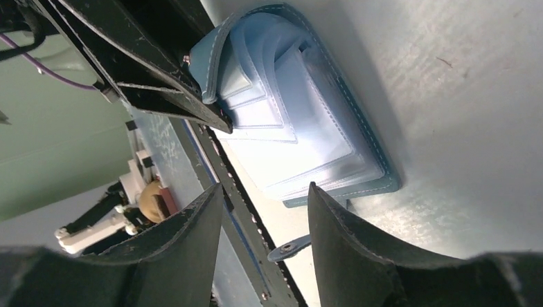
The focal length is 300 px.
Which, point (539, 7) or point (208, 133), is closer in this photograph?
point (539, 7)

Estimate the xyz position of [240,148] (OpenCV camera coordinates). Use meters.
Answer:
(-0.020, -0.003, 0.190)

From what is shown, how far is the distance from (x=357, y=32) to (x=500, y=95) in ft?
0.19

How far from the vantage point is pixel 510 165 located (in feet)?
0.31

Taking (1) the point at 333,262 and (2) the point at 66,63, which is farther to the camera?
(2) the point at 66,63

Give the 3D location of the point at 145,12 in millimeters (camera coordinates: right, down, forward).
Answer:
(-77, -86, 181)

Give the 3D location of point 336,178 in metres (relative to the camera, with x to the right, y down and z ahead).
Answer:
(0.032, 0.012, 0.146)

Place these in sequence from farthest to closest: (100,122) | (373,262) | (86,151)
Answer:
(86,151) > (100,122) > (373,262)

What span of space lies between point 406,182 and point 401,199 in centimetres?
1.0

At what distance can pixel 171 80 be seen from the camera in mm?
162

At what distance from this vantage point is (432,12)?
3.88 inches

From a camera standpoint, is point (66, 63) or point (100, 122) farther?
point (100, 122)

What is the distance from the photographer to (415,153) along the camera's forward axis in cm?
12.3

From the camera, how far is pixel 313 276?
0.799ft

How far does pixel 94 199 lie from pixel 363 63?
6.981 ft

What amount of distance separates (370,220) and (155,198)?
0.64 meters

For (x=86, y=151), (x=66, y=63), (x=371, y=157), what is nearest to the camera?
(x=371, y=157)

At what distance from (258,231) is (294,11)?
0.22 metres

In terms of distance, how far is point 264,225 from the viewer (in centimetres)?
29.5

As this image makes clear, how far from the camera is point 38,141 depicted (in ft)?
4.71

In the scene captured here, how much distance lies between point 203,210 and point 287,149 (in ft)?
0.21

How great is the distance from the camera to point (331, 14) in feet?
0.44

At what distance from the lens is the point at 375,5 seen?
11.4 centimetres
